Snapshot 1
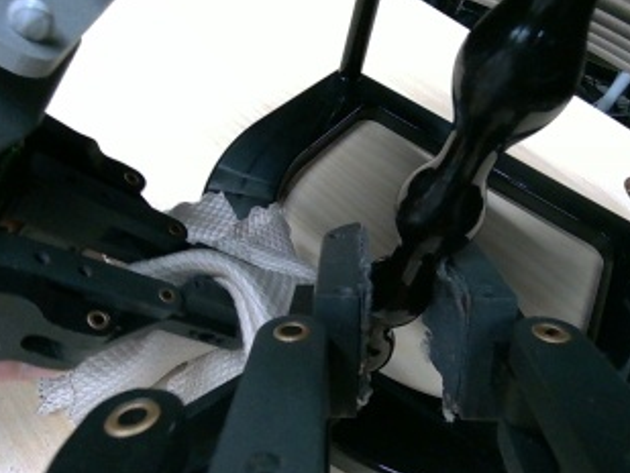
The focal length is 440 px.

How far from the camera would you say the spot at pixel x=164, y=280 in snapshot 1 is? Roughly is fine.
about 0.14 meters

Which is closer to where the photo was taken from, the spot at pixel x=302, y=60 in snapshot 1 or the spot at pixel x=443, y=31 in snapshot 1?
the spot at pixel x=302, y=60 in snapshot 1

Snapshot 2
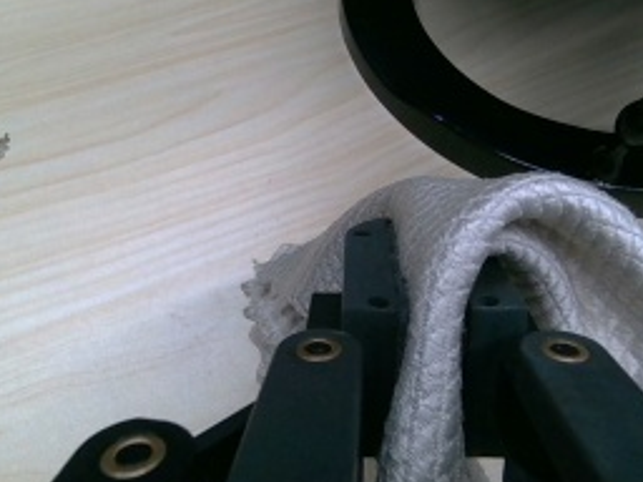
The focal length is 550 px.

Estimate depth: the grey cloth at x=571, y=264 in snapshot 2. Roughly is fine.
about 0.11 meters

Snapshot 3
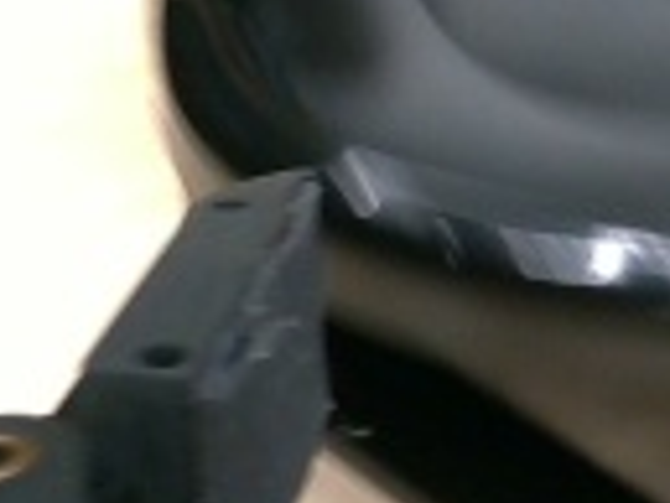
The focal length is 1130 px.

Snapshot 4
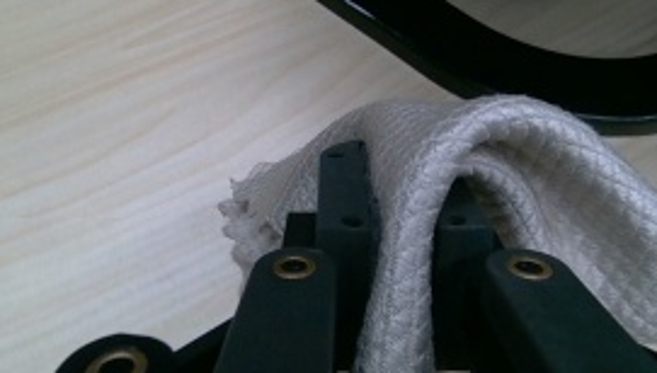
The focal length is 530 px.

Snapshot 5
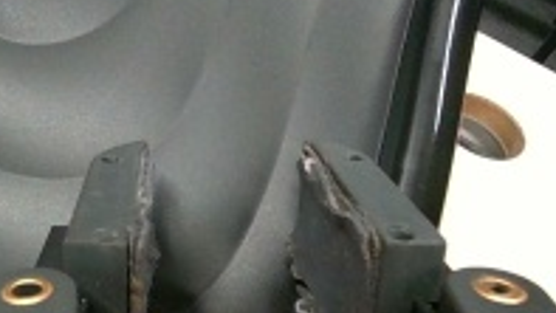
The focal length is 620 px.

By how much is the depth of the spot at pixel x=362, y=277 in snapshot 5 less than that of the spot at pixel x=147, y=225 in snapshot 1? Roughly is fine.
0.06 meters

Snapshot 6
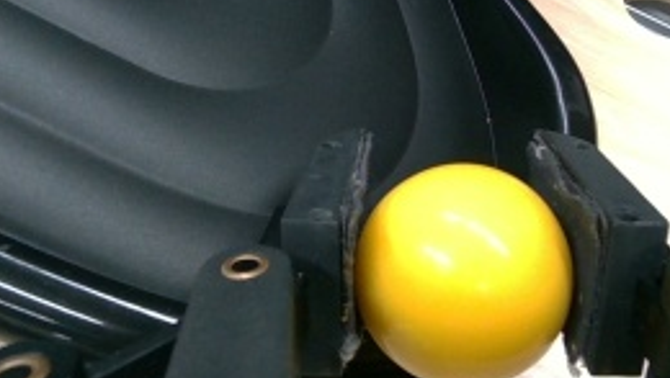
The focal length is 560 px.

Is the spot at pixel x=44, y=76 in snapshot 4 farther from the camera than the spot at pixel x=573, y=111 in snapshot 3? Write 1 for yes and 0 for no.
1

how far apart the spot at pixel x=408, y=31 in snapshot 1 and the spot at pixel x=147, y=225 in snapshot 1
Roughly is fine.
about 0.37 meters

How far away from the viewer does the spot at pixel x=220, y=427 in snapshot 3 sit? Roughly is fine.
about 0.08 meters

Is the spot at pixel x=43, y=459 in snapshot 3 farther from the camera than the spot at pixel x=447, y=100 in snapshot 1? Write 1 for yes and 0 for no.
0

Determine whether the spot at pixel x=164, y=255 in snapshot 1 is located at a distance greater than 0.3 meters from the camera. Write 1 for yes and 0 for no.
0

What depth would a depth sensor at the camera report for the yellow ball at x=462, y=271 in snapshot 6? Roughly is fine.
about 0.08 meters

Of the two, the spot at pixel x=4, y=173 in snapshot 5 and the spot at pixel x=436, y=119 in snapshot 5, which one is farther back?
the spot at pixel x=4, y=173 in snapshot 5

